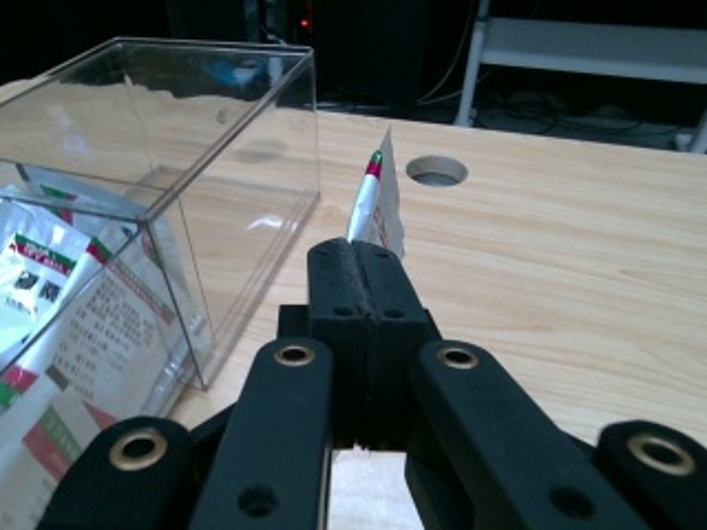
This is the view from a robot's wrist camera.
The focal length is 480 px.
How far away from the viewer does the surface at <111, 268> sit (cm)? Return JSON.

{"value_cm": 16.9}

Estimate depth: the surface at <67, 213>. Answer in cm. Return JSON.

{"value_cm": 18.7}

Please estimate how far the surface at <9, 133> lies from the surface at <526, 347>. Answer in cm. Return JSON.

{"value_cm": 31.5}

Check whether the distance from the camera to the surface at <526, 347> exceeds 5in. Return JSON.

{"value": true}

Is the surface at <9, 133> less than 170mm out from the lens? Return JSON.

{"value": false}

